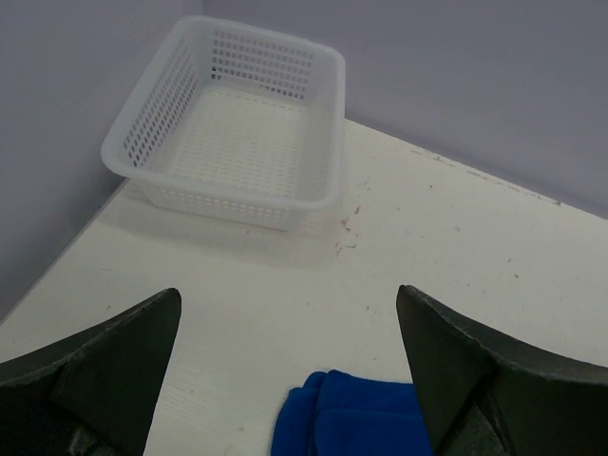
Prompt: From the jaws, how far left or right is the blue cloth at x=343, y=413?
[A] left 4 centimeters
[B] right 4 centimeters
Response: [B]

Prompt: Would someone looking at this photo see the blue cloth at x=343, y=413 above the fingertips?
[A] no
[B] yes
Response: [A]

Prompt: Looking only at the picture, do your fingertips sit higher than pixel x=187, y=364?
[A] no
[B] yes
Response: [B]

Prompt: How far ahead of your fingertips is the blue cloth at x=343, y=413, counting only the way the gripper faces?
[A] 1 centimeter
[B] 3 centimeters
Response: [B]

